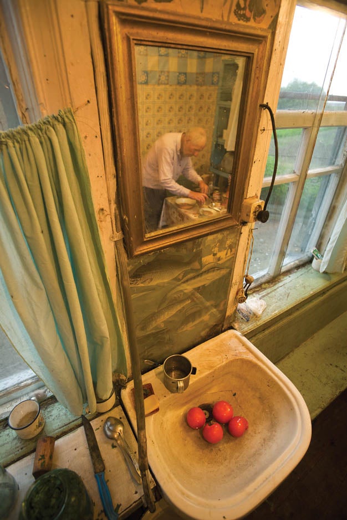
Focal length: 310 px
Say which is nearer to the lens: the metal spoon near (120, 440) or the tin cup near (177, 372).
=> The metal spoon.
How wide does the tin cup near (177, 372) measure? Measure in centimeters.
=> ~8.4 cm.
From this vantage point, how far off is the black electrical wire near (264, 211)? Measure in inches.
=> ~30.3 in.
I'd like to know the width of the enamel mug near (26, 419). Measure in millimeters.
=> ~81 mm.
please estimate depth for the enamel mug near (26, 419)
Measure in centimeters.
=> ~71.1 cm.
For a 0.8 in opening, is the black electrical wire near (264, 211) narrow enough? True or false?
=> True.
